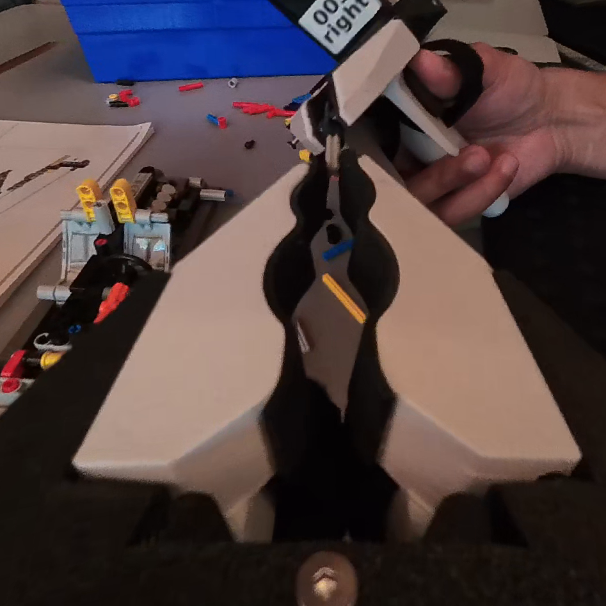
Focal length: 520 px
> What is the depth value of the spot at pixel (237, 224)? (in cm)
about 11 centimeters
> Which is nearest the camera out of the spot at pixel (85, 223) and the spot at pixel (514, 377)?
the spot at pixel (514, 377)
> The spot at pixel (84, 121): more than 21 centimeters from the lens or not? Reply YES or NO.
YES
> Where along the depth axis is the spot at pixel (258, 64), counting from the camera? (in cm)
about 49 centimeters
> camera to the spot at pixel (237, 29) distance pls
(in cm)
about 46 centimeters
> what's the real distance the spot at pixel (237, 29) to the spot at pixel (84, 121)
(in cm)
about 16 centimeters
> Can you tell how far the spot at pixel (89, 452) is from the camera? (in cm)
about 7 centimeters
